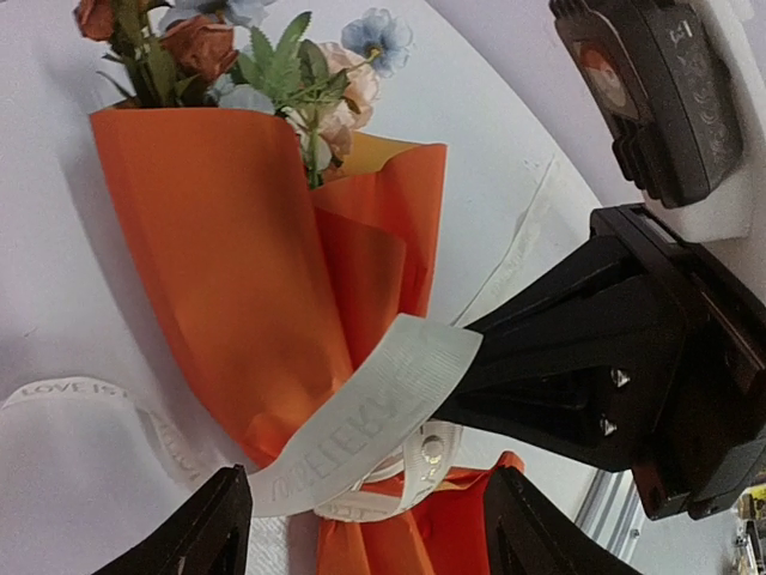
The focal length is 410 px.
Question: Tell me how much farther the gripper must advance to line up with the ribbon @ (x=359, y=431).
Answer: 19 mm.

Question: Tell me how much farther the gripper must advance to line up with the bouquet @ (x=228, y=276).
Answer: 75 mm.

Question: In gripper terms, how much left/right and up/down until the tool tip points at the bouquet @ (x=228, y=276)?
Answer: 57 mm left; 23 mm up.

